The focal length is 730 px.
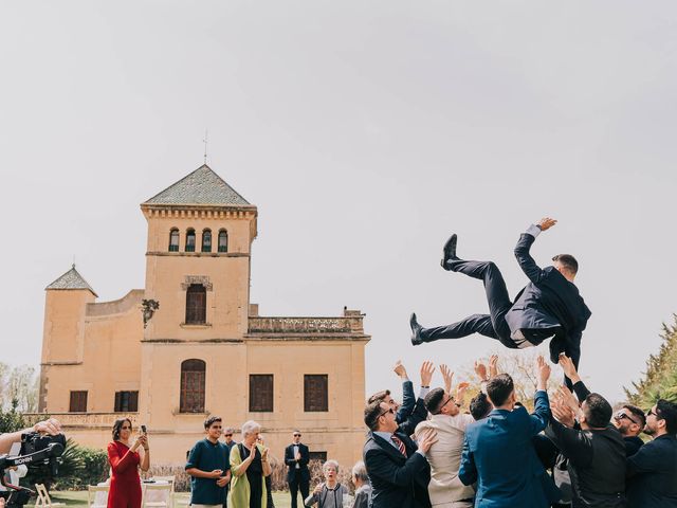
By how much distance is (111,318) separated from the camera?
39.3 m

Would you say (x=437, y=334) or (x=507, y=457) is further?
(x=437, y=334)

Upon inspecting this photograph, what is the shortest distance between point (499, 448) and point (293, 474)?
11841 millimetres

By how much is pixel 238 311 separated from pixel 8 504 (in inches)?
1133

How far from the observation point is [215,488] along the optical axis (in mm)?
9078

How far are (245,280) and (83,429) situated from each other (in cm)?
1002

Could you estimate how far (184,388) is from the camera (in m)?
34.0

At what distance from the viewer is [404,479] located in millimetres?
5422

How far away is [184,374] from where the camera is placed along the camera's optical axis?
112 feet

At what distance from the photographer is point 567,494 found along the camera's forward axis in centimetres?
568

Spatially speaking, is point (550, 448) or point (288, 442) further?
point (288, 442)

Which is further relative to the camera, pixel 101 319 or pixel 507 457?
pixel 101 319

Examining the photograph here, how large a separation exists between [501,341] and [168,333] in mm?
28841

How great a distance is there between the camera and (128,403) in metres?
37.2

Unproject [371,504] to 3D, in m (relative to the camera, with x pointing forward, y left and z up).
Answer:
(5.80, -0.27, -2.00)

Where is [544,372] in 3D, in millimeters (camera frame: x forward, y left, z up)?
(5477, -1549, -888)

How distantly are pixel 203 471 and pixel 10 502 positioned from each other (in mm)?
3041

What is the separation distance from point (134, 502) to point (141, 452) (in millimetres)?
1215

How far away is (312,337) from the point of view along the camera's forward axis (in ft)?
113

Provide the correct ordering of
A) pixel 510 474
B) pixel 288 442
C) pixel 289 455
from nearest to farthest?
pixel 510 474 → pixel 289 455 → pixel 288 442

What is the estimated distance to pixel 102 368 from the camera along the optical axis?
3819cm

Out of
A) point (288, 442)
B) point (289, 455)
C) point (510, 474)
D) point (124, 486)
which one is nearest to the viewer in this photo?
point (510, 474)

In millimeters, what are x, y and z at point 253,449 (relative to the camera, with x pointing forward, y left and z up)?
(9031, 1057, -2423)
